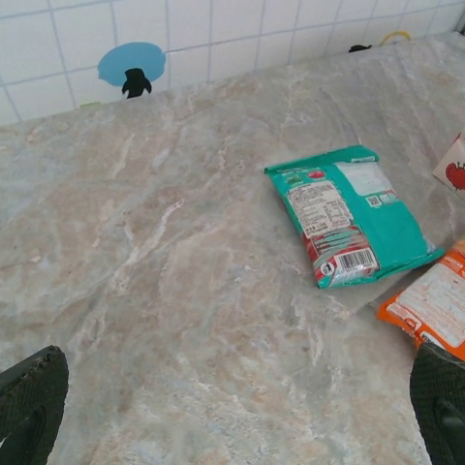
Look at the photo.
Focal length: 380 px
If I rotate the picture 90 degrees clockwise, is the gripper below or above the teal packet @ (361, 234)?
above
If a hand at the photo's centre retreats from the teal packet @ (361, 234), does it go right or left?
left
